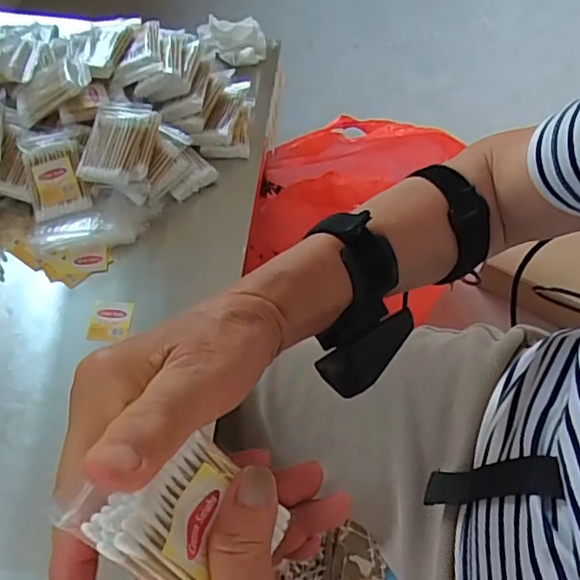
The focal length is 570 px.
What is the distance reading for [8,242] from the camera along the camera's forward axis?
23.68 inches

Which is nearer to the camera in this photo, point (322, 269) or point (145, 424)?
point (145, 424)

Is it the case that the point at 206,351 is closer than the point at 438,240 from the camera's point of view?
Yes

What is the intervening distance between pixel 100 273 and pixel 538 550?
0.460 metres

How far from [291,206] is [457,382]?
1.782 feet

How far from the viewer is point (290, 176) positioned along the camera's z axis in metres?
0.949

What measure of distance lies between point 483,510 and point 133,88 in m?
0.536

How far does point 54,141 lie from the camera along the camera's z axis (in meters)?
0.588

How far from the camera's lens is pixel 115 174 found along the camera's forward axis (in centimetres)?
57.1

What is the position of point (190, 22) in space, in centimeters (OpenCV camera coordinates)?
(-32.1, -86.4, 183.4)

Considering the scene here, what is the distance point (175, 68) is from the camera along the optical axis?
24.17 inches

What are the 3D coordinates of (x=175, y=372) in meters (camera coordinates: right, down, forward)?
(-0.044, 0.032, 0.218)

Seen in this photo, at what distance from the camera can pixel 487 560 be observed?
0.344m

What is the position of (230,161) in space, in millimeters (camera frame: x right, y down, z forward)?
(-70, -150, 665)

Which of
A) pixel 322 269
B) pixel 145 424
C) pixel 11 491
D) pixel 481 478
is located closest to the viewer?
pixel 145 424

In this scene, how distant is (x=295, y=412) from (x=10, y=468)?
256 millimetres

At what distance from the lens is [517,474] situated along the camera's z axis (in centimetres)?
33.4

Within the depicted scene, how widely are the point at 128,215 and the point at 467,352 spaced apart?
381mm

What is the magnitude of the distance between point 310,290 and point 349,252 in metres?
0.032

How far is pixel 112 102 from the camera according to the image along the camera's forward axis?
2.006 ft

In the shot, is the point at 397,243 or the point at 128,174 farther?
the point at 128,174

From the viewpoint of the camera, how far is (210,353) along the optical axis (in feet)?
0.751

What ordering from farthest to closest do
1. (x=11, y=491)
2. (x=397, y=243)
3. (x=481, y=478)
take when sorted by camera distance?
(x=11, y=491) → (x=481, y=478) → (x=397, y=243)
